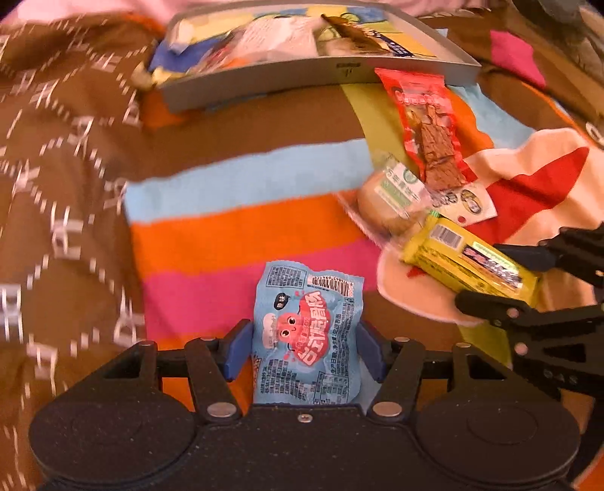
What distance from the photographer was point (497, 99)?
0.25m

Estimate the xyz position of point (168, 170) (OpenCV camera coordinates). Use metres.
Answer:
(-0.106, -0.070, 0.195)

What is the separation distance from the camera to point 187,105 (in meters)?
0.20

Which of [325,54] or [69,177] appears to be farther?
[325,54]

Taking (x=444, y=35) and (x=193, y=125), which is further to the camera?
(x=444, y=35)

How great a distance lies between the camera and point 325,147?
8.12 inches

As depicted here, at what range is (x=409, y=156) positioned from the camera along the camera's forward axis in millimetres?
217

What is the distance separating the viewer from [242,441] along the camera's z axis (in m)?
0.05

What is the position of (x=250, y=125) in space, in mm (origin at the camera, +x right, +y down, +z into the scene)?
(-45, -111, 211)

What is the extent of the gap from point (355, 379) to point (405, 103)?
0.22 m

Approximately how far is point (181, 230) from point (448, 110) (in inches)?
10.27

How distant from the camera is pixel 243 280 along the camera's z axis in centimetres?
16.7

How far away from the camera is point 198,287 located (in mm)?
160

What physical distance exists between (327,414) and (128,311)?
0.457 ft

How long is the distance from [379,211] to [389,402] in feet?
0.47

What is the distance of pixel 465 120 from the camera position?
0.23m

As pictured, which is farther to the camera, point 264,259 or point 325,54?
point 325,54

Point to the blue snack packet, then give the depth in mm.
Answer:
(307, 336), 139 mm
